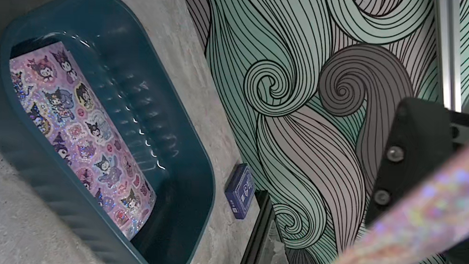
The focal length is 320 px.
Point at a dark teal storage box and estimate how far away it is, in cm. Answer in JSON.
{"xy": [88, 18], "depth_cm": 29.6}
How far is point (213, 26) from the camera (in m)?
0.616
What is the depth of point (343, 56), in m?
0.603
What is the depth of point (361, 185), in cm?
73.1
